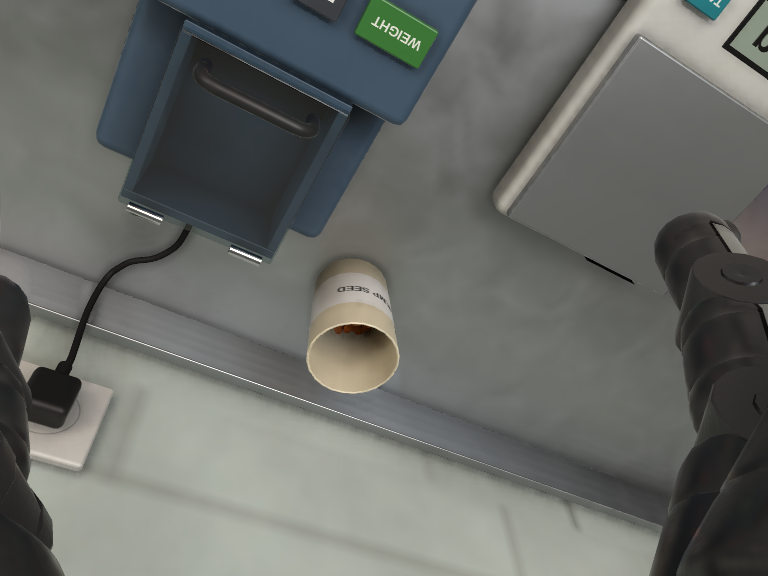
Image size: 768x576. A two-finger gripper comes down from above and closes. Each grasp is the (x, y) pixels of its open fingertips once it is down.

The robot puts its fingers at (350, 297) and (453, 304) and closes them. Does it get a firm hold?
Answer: No

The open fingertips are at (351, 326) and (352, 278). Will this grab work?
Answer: Yes

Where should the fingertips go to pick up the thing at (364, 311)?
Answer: [[302, 318], [403, 326]]

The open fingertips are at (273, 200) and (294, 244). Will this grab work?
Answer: No

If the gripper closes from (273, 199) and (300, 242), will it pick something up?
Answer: No

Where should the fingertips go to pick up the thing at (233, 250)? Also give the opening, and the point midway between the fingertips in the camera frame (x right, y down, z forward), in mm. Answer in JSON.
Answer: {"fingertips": [[210, 228], [288, 244]], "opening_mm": 60, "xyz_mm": [-103, -39, 488]}

